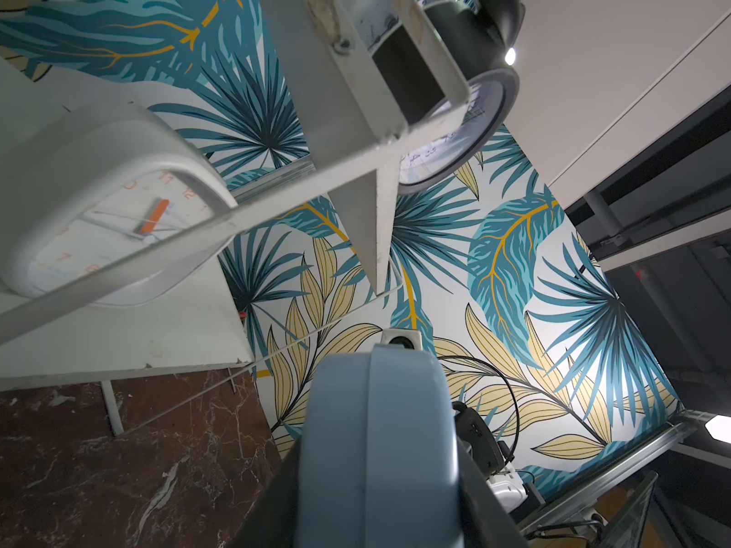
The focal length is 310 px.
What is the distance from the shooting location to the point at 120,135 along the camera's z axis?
0.129 meters

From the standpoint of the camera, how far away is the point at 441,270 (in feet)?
2.729

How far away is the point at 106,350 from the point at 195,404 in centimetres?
39.1

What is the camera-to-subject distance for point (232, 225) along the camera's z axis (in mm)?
96

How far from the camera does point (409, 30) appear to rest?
11.5 centimetres

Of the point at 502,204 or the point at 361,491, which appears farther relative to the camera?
the point at 502,204

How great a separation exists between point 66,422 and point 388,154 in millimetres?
400

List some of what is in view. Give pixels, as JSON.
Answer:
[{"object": "plain ceiling", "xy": [625, 71]}]

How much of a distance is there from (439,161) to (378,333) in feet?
2.105

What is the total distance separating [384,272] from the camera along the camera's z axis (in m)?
0.283

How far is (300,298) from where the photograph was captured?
0.836m

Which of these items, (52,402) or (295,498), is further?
(52,402)

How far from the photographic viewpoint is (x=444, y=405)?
80 mm

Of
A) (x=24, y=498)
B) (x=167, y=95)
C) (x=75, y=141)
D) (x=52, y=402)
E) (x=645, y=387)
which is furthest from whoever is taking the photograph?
(x=645, y=387)

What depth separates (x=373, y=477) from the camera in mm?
72

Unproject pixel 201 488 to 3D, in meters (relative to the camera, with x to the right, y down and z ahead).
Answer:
(-0.228, 0.280, 0.436)

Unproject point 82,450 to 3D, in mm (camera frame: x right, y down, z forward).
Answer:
(-277, 162, 310)

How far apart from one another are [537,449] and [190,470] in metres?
0.749
